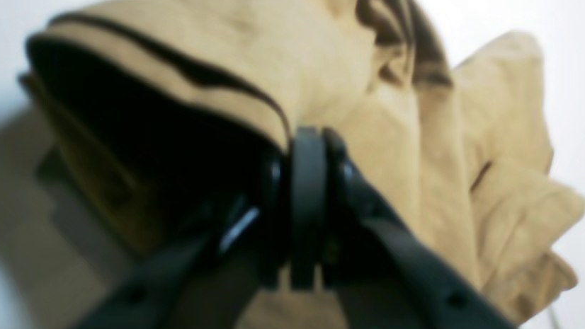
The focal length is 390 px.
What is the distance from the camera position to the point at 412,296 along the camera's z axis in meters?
0.06

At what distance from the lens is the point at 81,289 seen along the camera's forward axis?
0.14 m

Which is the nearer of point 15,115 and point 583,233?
point 15,115

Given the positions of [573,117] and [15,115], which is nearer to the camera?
[15,115]

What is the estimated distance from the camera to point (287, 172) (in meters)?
0.10

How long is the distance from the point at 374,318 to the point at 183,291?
0.127ft

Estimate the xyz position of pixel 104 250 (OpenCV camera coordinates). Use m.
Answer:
(-0.071, 0.033, 0.145)

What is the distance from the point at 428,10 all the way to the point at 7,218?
27.9cm

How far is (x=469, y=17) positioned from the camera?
30.5 cm

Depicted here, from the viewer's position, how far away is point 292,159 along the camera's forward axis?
0.10m

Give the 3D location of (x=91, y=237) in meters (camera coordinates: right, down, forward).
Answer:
(-0.075, 0.028, 0.144)

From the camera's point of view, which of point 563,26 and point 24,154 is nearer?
point 24,154

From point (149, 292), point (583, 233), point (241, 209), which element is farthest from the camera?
point (583, 233)

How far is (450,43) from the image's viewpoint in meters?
0.28

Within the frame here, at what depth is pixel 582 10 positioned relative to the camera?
16.90 inches

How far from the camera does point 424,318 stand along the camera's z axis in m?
0.06

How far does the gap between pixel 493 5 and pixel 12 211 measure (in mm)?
367

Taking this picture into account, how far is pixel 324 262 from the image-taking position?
100 millimetres

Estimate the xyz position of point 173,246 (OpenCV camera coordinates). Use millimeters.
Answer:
(-24, 16, 77)

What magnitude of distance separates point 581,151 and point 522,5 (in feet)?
0.50

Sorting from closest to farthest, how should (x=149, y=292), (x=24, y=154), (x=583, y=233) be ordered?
(x=149, y=292), (x=24, y=154), (x=583, y=233)

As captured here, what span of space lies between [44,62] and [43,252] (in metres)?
0.07

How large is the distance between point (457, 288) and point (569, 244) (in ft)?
1.13
